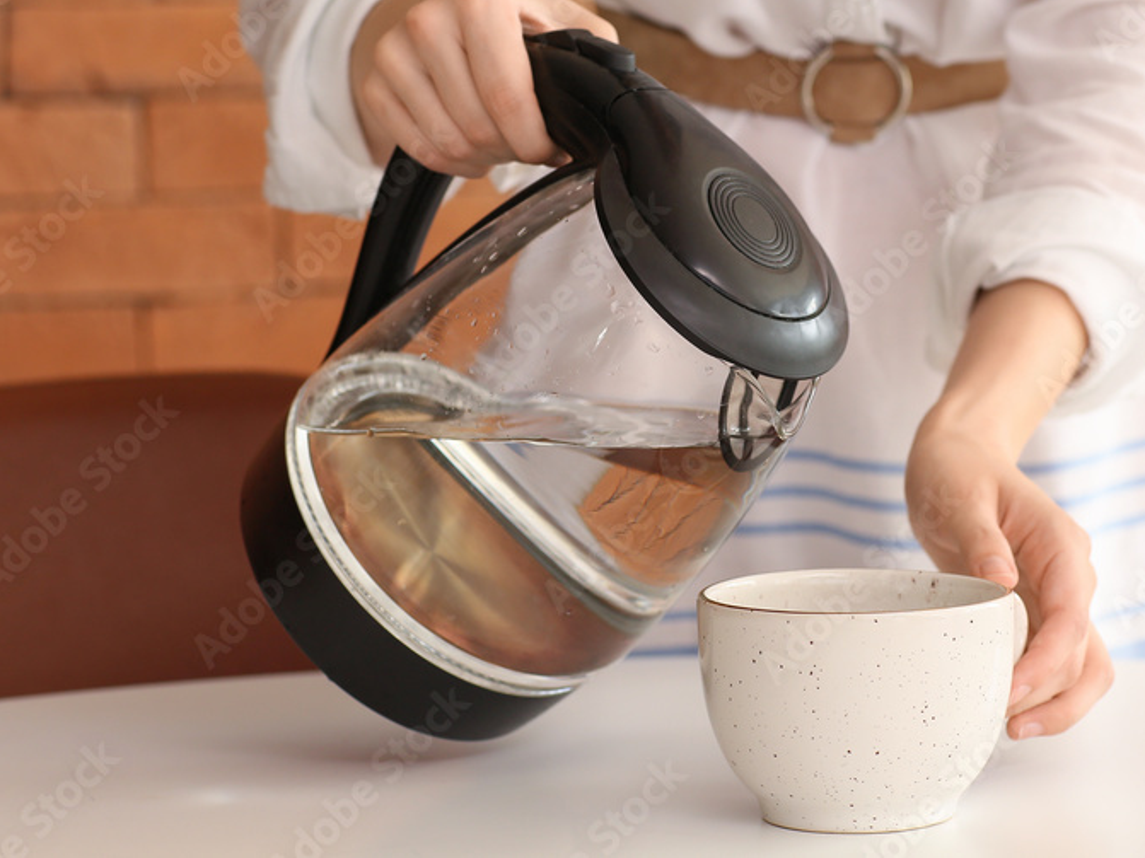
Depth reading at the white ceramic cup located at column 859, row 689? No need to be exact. 85 cm
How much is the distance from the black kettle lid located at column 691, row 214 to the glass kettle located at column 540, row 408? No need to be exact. 12 cm
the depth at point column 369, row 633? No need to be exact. 91 cm
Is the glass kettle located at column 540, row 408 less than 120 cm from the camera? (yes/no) Yes
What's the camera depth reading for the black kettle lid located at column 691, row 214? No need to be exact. 82 cm
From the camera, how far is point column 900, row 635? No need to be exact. 85 cm
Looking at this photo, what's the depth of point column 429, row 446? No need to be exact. 90 cm
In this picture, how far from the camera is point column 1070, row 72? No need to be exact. 120 cm
